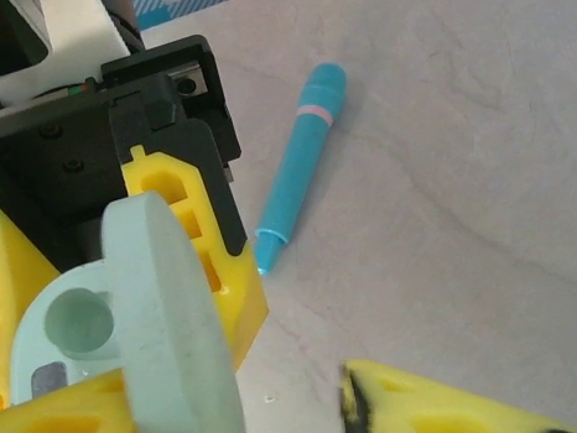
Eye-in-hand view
Prompt: Could you say whether the teal cylinder near column 300, row 166 or the lid near column 172, row 330 is closer to the end effector tips?
Response: The lid.

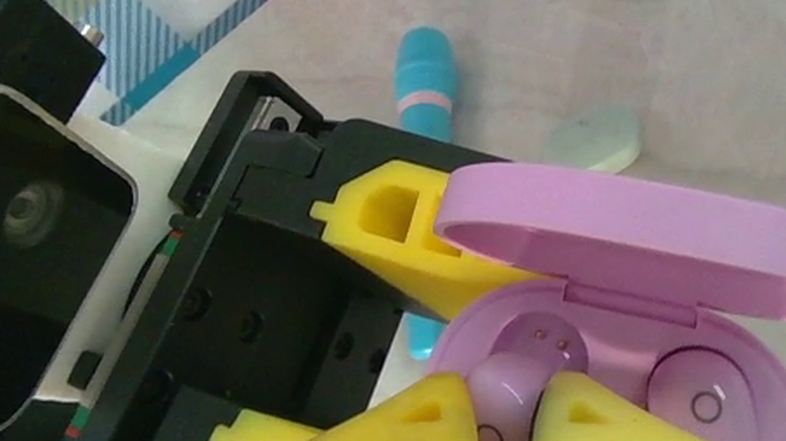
Prompt: Could you say whether the purple earbud near column 506, row 398 or the small teal cylinder near column 419, row 82 is closer to the end effector tips?
Response: The purple earbud.

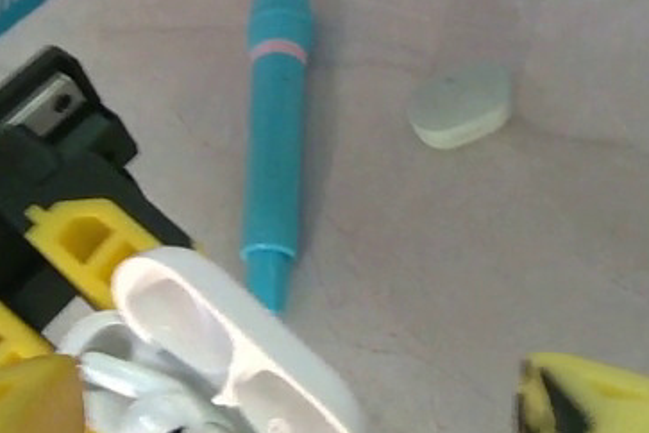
Prompt: Could you say whether the pale mint case near column 460, row 106 or the open case near column 244, row 383 is closer to the end effector tips?
Response: The open case.

